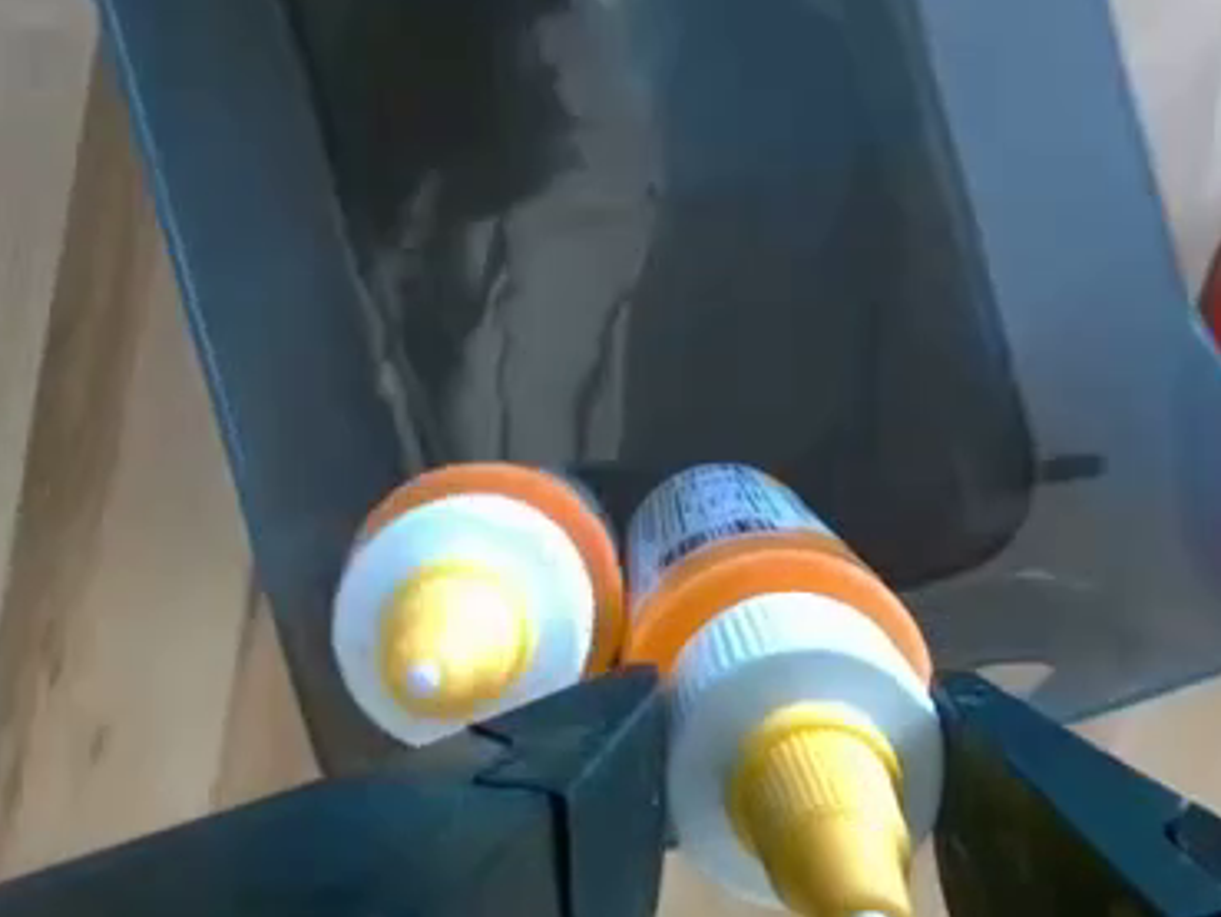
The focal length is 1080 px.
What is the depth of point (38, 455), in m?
0.201
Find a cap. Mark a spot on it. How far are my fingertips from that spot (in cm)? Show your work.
Where the fingertips would meet: at (808, 711), depth ≈ 10.9 cm
Cap: at (812, 786), depth ≈ 8.9 cm
Ahead = object depth − fingertip depth = 8.9 − 10.9 = -2.0 cm
Right of the fingertips ≈ -0.2 cm
Down from the fingertips ≈ 0.3 cm
Distance = √(ahead² + right² + down²) = √((-2.0)² + (-0.2)² + 0.3²) = 2.0 cm
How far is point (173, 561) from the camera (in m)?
0.204
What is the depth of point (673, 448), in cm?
21.1
